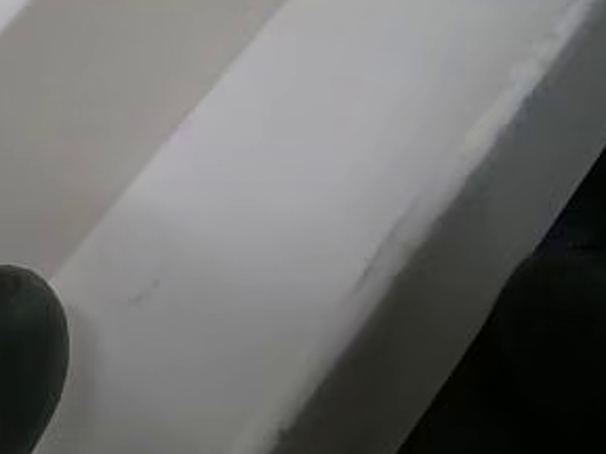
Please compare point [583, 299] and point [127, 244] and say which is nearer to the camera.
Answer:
point [583, 299]
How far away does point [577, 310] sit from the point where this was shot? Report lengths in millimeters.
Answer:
84
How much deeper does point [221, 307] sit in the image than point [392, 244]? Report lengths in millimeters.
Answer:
37
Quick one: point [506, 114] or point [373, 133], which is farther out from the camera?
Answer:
point [373, 133]
